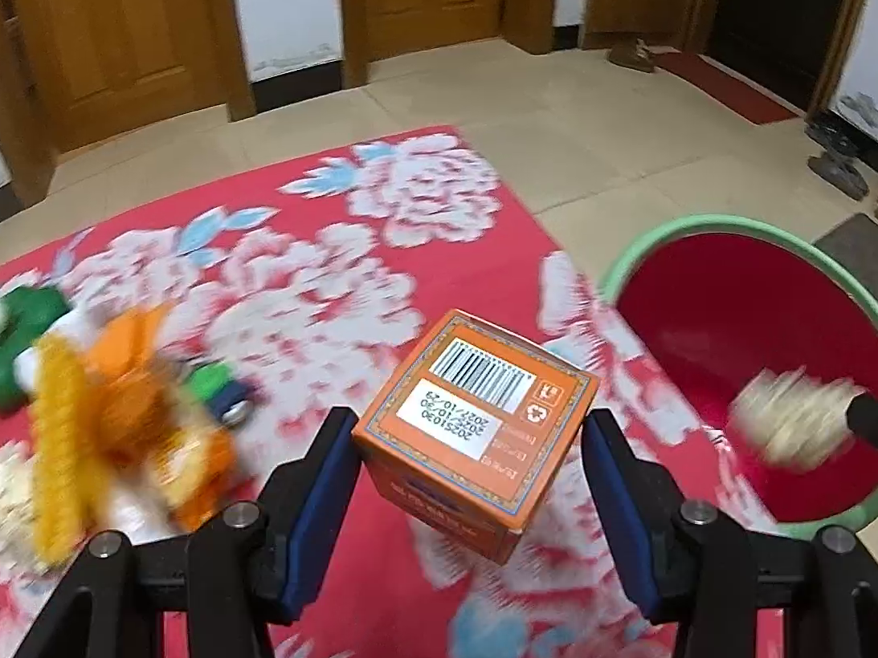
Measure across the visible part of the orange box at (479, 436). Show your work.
True span ≈ 4.4 cm
Edges: (385, 384), (555, 479)
Span in pixels = sqrt((555 - 385)^2 + (479 - 384)^2) = 195 px
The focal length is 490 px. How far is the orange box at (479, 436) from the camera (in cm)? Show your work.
Depth = focal length * true span / span in pixels = 490 * 4.4 / 195 = 11.1 cm
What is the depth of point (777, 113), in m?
1.920
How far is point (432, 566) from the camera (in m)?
0.171
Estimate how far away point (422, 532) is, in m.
0.181
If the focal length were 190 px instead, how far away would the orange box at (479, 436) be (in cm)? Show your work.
Depth = focal length * true span / span in pixels = 190 * 4.4 / 195 = 4.3 cm
